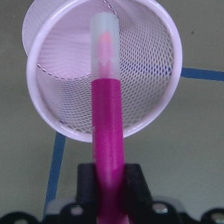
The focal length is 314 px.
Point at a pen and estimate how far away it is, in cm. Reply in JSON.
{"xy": [108, 104], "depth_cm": 15.7}
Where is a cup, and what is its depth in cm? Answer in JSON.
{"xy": [168, 52], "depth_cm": 18.6}
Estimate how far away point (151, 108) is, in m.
0.194
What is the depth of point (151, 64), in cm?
20.3
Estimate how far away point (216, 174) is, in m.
0.363
